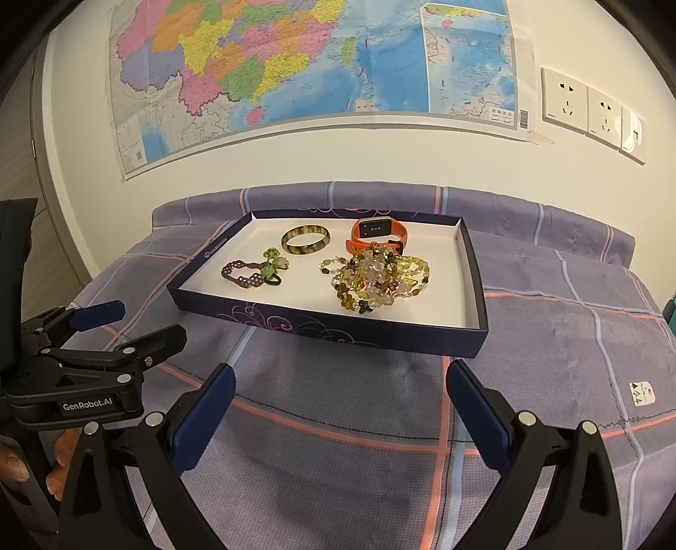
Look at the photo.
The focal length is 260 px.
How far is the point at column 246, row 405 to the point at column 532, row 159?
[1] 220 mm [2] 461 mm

2

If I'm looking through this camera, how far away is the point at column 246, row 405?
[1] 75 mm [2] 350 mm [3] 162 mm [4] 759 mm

3

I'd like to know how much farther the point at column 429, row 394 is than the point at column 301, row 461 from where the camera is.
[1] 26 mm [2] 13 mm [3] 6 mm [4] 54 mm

1

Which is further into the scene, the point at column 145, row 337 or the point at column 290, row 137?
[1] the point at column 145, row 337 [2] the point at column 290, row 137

2

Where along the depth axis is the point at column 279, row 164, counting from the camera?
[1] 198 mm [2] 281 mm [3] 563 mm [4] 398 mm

4

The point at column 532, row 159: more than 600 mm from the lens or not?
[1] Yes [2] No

2

